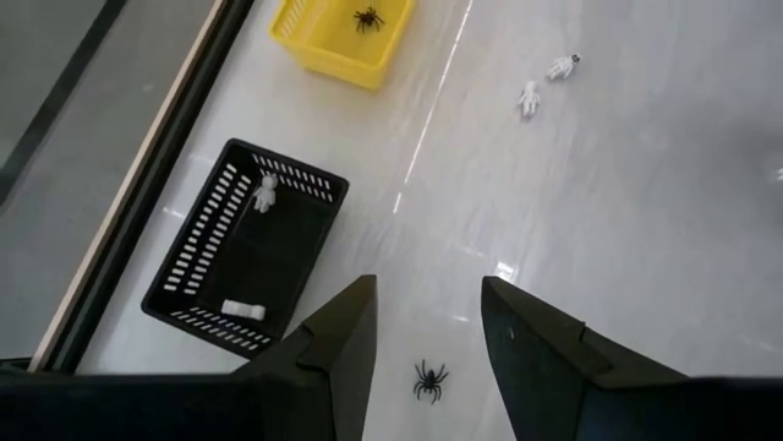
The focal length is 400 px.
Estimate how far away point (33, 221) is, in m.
1.321
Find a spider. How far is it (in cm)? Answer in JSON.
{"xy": [427, 380], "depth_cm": 33.6}
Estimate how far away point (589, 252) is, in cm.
35.8
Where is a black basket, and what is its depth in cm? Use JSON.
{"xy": [245, 245], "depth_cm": 36.3}
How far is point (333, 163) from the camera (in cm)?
38.7
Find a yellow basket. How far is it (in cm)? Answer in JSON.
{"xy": [349, 36], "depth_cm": 41.7}
